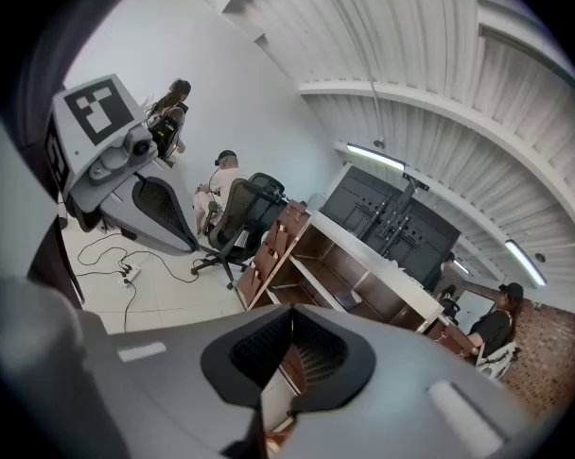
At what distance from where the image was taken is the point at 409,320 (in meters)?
0.553

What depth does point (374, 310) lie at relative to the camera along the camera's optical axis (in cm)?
79.6

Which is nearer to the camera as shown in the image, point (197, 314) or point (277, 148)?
point (197, 314)

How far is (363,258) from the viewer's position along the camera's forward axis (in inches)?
22.34

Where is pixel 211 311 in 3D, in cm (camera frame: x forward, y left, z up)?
(99.5, 62.5, -66.1)

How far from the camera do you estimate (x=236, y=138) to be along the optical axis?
77.21 inches

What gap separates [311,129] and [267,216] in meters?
2.560

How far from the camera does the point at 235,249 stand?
1.231 m

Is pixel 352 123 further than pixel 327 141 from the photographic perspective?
No

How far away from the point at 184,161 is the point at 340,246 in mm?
2251

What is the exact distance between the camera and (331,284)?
0.805 metres

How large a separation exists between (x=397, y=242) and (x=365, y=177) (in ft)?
2.291

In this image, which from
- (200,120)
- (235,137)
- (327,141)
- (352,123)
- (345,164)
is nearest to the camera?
(200,120)

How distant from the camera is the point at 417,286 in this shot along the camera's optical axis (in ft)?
1.305

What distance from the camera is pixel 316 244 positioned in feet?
3.340

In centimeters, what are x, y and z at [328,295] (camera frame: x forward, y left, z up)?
(66.9, -20.8, -33.5)

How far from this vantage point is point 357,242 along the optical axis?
601 millimetres

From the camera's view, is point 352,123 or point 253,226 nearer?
point 253,226

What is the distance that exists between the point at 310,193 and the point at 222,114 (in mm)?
2565

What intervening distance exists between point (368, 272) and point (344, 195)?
795mm

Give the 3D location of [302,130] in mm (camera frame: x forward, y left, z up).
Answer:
(2561, -281, 2007)

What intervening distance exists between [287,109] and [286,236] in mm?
2591

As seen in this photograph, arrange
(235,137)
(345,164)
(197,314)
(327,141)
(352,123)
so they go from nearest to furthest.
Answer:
(197,314) → (235,137) → (352,123) → (327,141) → (345,164)
